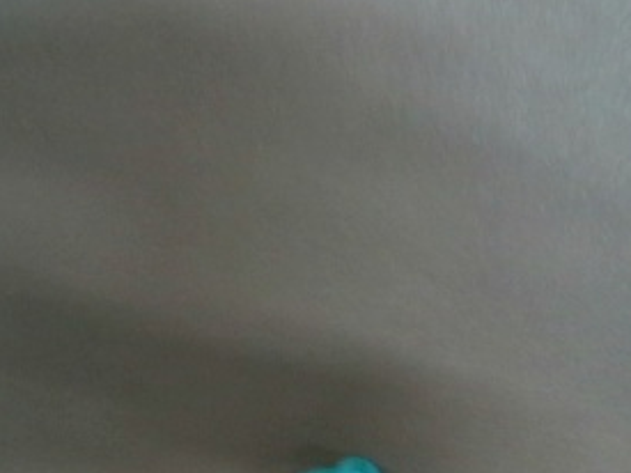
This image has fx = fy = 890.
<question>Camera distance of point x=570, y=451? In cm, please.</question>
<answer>Looks like 19.8 centimeters.</answer>
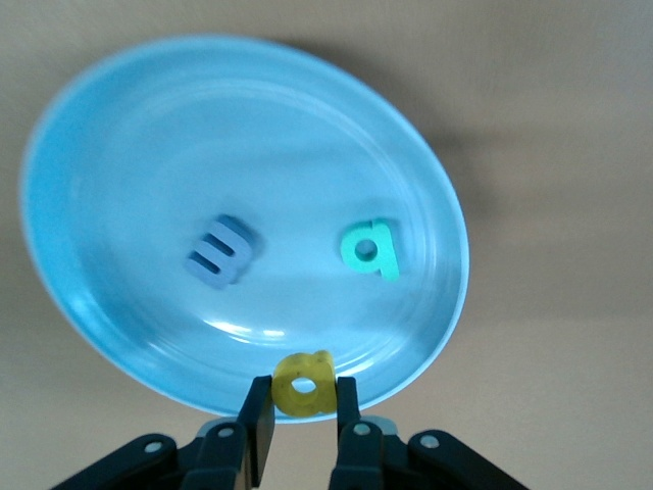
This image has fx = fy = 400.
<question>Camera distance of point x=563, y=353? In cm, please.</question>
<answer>Looks like 21.5 centimeters.</answer>
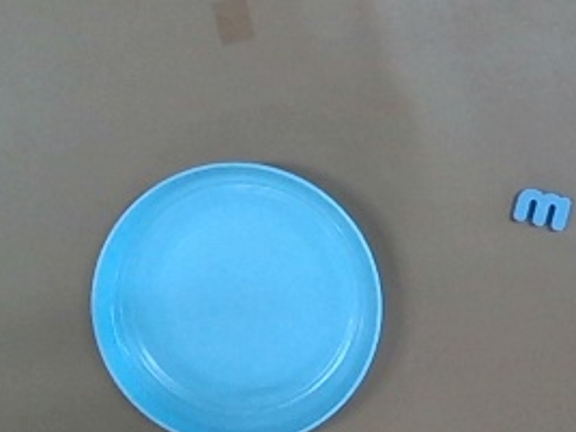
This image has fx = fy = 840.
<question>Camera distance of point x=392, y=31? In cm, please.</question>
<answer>Looks like 56.7 centimeters.</answer>
